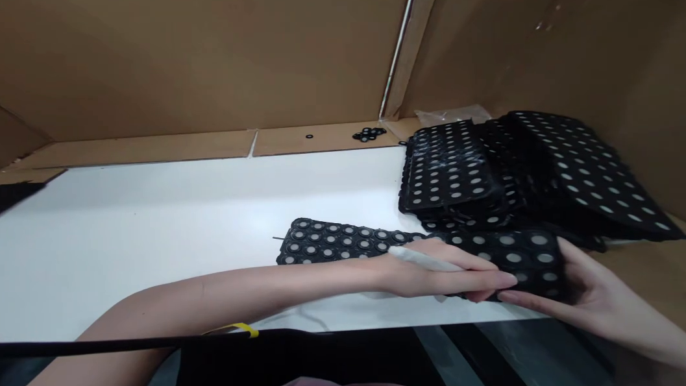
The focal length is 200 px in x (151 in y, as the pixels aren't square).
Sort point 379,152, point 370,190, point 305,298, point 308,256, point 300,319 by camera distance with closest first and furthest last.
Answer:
point 305,298
point 300,319
point 308,256
point 370,190
point 379,152

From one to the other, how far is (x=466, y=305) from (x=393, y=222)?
0.442 feet

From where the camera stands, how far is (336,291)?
7.33 inches

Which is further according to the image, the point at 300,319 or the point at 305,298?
the point at 300,319

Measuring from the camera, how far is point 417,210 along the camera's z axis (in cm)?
31.5

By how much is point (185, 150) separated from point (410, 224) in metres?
0.525

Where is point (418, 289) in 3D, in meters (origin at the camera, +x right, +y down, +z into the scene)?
(0.063, 0.110, 0.189)

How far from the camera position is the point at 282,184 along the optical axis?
0.349 meters

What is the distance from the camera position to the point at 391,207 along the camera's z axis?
0.339m

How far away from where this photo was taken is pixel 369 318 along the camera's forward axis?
0.213 metres

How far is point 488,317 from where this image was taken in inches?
8.99

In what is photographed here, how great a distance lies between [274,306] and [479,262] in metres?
0.192

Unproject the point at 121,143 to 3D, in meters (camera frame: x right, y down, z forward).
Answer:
(-0.543, -0.163, 0.415)

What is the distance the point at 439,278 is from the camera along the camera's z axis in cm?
18.9

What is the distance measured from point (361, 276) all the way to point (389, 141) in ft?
1.348

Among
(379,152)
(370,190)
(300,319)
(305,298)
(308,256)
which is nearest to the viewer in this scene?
(305,298)

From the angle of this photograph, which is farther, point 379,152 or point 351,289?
point 379,152

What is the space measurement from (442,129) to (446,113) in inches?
6.73

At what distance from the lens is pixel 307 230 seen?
0.952ft

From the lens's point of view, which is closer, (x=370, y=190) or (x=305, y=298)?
(x=305, y=298)

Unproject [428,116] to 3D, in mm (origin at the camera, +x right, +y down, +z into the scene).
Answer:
(221, -267, 580)

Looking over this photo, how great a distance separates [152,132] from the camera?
443 mm

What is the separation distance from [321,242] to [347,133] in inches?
15.17
